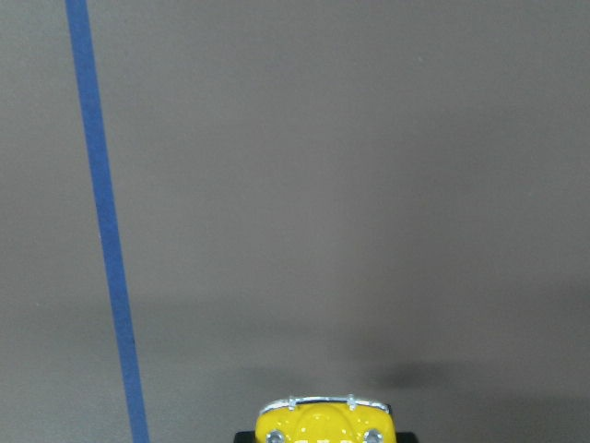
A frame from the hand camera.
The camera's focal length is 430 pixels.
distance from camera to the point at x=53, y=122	208 mm
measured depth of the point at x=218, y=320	231 mm
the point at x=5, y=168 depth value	215 mm
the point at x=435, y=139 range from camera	202 mm
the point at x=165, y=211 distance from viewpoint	217 mm
